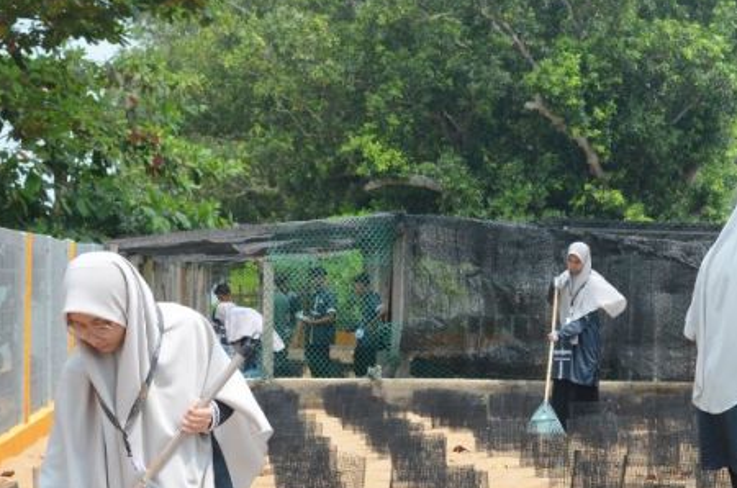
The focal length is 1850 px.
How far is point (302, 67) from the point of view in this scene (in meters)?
31.0

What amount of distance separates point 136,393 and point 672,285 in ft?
55.2

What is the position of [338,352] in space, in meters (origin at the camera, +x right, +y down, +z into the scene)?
(-0.36, 1.29, 21.95)

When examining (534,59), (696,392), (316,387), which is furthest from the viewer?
(534,59)

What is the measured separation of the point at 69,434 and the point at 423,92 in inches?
1005

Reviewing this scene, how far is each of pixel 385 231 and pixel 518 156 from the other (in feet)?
30.5

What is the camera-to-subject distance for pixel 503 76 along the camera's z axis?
29005 mm

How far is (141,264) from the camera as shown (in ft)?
73.8

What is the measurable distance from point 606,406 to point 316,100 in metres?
15.4

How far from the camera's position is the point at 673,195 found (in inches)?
1192

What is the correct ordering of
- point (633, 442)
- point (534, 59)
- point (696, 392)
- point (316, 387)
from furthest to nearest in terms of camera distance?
point (534, 59) → point (316, 387) → point (633, 442) → point (696, 392)

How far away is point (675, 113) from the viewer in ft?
96.4

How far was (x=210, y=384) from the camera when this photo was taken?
4688 millimetres

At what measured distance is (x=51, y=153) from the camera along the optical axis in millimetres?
21019

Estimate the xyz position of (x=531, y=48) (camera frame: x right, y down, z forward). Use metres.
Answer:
(2.60, -3.12, 29.60)

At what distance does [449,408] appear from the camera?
1676 cm

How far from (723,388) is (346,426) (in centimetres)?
933

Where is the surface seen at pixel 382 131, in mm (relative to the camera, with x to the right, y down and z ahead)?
(235, -1824, 30405)

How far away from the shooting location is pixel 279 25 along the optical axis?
32123 millimetres

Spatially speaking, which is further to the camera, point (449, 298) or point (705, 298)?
point (449, 298)

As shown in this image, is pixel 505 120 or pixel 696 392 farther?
pixel 505 120

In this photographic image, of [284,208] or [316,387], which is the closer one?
[316,387]

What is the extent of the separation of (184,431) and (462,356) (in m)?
16.5
